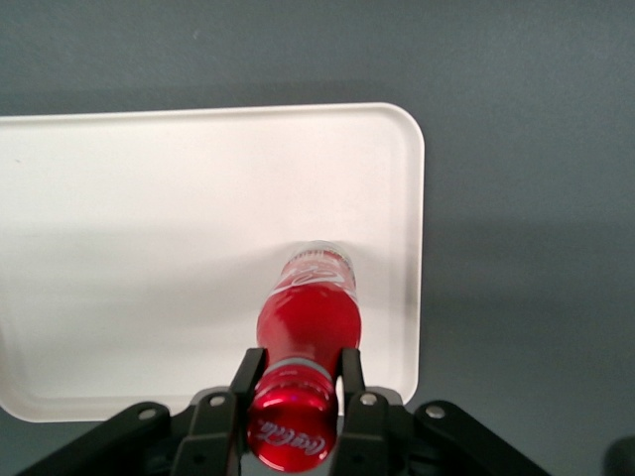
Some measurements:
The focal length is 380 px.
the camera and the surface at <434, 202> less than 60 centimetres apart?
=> yep
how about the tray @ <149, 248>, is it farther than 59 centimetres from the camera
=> nope
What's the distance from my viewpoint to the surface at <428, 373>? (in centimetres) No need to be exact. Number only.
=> 32
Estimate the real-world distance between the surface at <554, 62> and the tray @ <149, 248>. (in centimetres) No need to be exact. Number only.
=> 33
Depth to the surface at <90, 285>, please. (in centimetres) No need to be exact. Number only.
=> 31
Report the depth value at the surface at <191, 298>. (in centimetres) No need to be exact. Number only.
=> 31
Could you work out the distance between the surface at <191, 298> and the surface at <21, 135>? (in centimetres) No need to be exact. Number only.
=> 17
